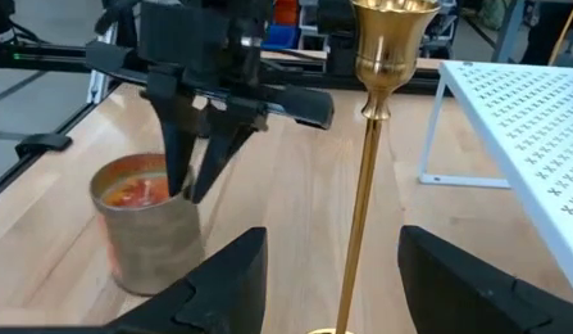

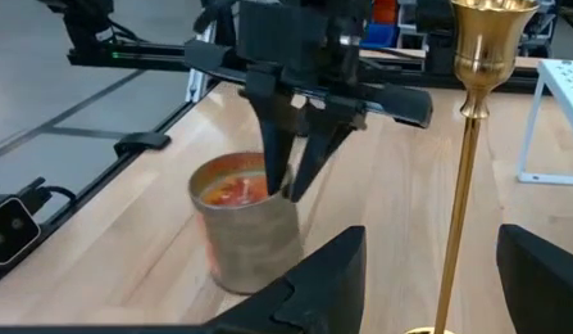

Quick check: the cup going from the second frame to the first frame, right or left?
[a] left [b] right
a
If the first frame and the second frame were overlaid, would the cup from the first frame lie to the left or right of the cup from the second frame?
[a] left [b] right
a
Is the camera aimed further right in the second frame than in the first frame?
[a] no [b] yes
a
